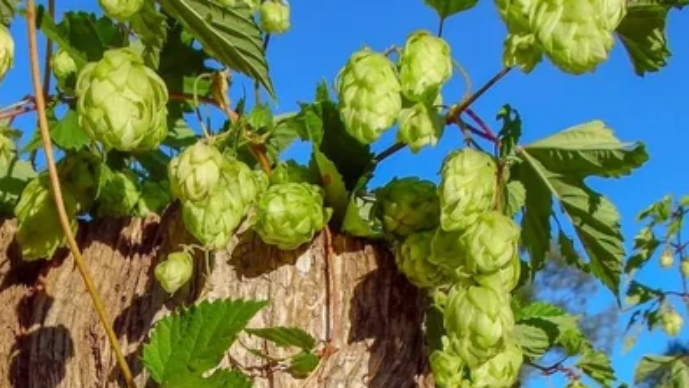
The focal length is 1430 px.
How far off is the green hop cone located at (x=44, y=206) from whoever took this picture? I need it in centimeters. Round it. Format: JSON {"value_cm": 49}
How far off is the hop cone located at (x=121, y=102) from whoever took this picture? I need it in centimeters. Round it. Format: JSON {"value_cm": 43}
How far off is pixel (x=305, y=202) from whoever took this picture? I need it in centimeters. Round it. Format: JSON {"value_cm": 45}
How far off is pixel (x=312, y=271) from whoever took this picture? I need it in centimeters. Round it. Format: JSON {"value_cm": 47}
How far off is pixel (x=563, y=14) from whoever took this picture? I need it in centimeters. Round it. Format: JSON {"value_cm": 41}
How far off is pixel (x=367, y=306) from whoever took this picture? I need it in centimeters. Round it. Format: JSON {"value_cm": 46}
